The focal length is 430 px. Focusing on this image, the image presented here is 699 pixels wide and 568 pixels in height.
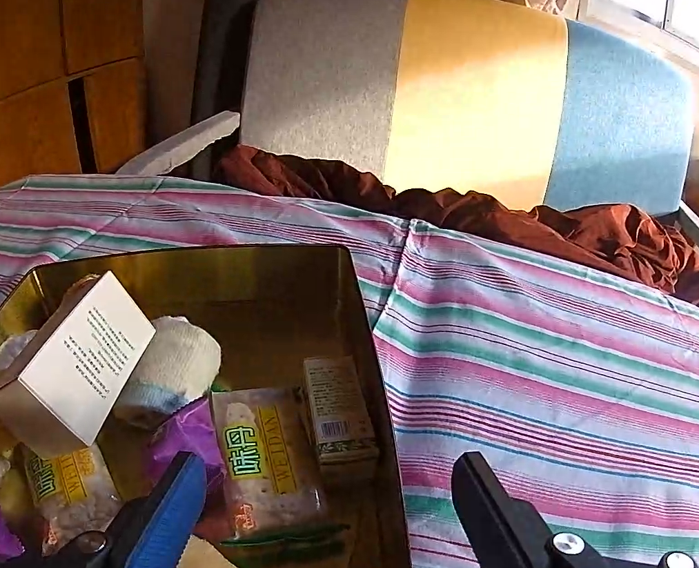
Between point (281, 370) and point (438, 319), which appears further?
point (438, 319)

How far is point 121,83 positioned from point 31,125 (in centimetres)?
37.0

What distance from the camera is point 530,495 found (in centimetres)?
21.0

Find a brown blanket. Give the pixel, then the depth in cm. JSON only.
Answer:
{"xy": [579, 230], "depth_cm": 57.1}

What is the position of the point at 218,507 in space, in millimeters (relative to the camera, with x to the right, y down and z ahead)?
(-65, 109, 181)

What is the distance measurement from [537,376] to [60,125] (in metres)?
1.228

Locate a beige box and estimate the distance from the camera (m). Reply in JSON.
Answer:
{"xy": [75, 368], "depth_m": 0.172}

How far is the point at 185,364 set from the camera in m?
0.229

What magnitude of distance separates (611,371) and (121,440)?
37.9 centimetres

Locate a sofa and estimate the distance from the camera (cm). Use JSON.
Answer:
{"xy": [475, 88], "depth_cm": 84.9}

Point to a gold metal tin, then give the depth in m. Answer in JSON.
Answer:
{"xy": [399, 551], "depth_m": 0.147}

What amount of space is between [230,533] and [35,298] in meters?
0.273

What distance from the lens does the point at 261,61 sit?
93.3cm

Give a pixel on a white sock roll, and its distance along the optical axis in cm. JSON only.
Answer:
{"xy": [175, 371], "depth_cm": 22.2}

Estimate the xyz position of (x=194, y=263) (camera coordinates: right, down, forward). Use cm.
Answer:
(-12.0, -1.8, 31.5)

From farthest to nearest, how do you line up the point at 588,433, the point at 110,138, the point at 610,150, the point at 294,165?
the point at 110,138, the point at 610,150, the point at 294,165, the point at 588,433

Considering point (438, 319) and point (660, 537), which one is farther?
point (438, 319)

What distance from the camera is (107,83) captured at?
1.022 metres

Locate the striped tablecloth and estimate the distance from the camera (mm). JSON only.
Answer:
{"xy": [613, 385], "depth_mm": 295}

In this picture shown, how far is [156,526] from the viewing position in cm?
7.2

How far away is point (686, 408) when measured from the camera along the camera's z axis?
28.0 cm

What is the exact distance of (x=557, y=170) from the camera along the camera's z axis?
34.11 inches

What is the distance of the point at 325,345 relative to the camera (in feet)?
0.989
